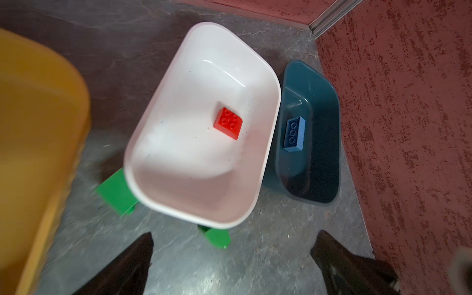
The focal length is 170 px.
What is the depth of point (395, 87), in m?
0.41
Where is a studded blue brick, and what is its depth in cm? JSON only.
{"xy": [295, 124], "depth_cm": 33.9}
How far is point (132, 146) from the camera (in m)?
0.16
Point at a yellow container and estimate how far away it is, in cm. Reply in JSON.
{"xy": [45, 98], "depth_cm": 18.3}
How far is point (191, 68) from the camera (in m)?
0.27
